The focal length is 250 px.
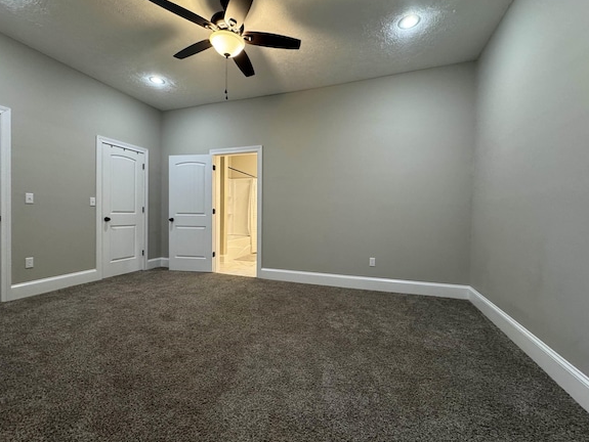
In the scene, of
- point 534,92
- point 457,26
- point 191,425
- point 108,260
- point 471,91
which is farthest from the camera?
point 108,260

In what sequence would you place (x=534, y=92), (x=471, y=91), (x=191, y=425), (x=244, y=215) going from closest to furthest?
(x=191, y=425) < (x=534, y=92) < (x=471, y=91) < (x=244, y=215)

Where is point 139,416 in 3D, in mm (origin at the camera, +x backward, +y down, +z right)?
(-1236, 968, -767)

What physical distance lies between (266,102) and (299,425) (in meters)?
3.98

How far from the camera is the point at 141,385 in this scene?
1468 mm

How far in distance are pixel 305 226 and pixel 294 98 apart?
195cm

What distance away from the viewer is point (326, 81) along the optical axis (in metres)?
3.53

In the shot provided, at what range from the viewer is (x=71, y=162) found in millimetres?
3259

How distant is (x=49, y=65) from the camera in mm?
2993

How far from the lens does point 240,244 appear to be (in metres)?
6.25

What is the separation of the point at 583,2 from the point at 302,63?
2332mm

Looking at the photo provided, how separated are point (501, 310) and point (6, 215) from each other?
5134 millimetres

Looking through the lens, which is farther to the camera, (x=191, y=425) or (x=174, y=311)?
(x=174, y=311)

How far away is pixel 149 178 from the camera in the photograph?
441 centimetres

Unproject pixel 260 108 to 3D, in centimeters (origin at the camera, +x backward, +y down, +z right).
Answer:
(-399, -179, -55)

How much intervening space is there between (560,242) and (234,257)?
17.5 feet

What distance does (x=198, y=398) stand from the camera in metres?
1.38

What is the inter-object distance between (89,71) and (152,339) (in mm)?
3613

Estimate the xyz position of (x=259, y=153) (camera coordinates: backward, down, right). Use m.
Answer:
(-4.00, -1.07, -0.57)

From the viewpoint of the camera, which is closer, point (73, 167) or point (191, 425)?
point (191, 425)

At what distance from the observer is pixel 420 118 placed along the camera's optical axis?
129 inches

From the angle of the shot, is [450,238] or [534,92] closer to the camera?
[534,92]

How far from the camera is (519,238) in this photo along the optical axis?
6.96 ft
